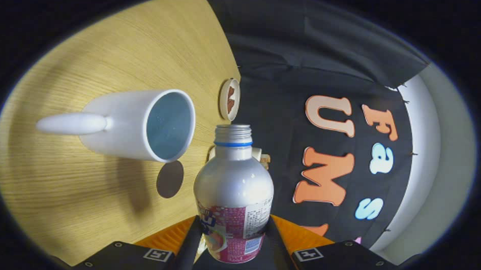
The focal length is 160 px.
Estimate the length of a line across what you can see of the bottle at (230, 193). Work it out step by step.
Physical span ≈ 5.9 cm
Endpoints: (196, 201), (273, 185)
Span in the image = √((273 - 196)² + (201 - 185)²) = 79 px
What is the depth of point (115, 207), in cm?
16.2
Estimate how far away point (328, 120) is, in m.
0.602
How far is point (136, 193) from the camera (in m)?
0.207
